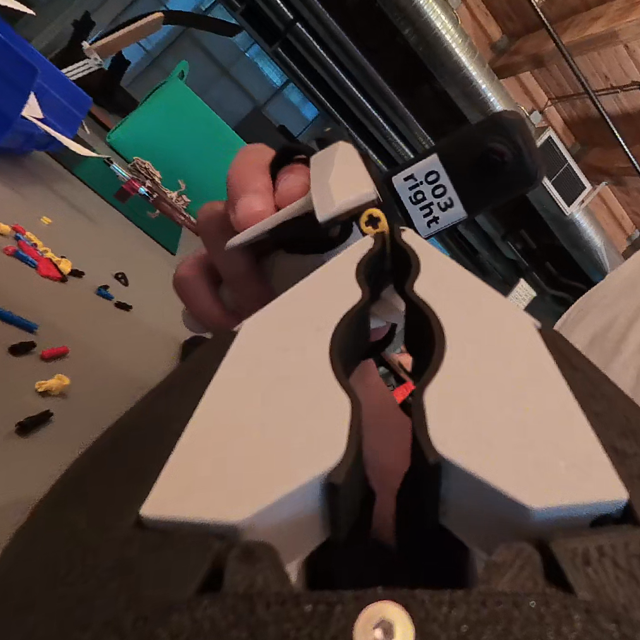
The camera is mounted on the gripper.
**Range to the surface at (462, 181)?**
26.1 centimetres

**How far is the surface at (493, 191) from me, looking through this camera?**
25.6 centimetres

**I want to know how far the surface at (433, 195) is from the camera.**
27.1 centimetres

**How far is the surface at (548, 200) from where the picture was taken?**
411.4 centimetres

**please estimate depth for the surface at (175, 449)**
7.8 centimetres

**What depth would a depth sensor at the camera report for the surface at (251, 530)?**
6.8 centimetres

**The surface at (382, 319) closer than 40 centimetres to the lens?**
yes

